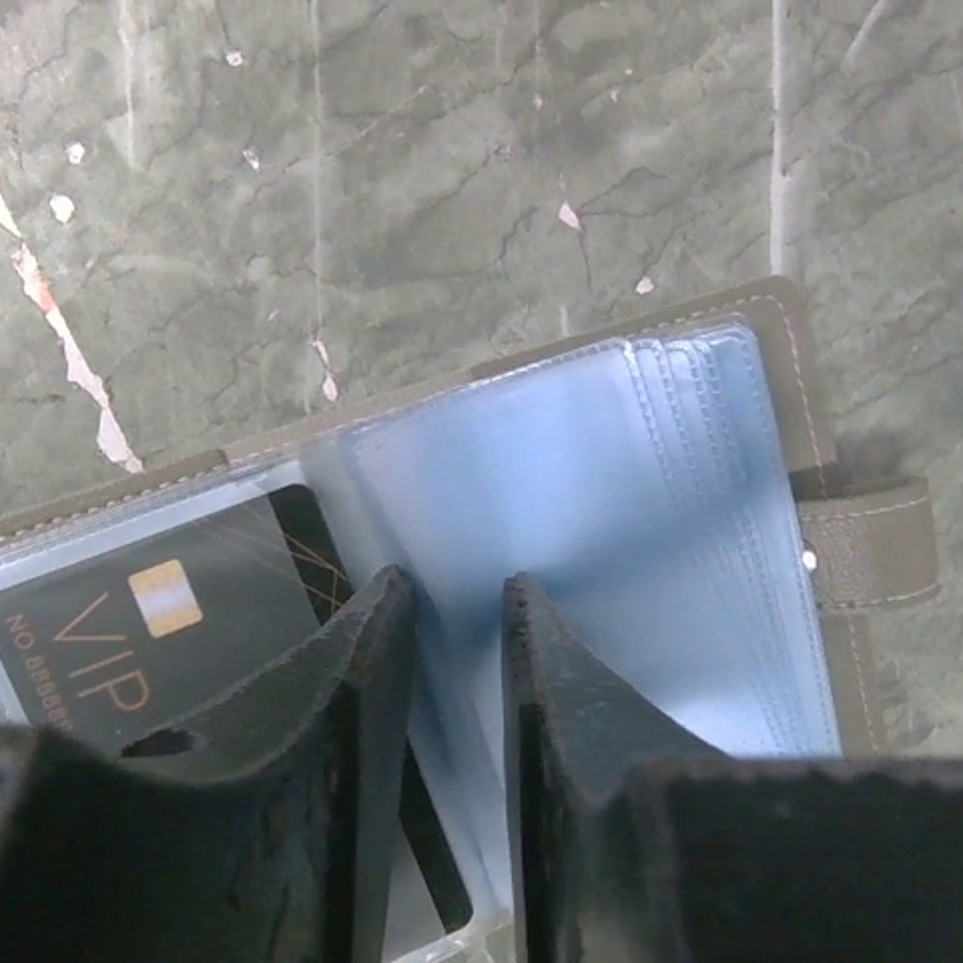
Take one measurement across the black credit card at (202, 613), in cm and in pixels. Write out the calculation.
Actual span: about 5.8 cm
Opposite edges: (15, 687), (338, 560)
Apparent span = sqrt((338 - 15)^2 + (687 - 560)^2) = 347 px
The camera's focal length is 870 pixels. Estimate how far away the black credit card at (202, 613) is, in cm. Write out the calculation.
Distance = focal length * actual span / apparent span = 870 * 5.8 / 347 = 14.5 cm
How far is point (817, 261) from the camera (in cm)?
15.3
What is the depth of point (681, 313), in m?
0.15
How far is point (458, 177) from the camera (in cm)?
14.3
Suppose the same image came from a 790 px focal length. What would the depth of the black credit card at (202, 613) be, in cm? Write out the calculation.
Distance = focal length * actual span / apparent span = 790 * 5.8 / 347 = 13.2 cm
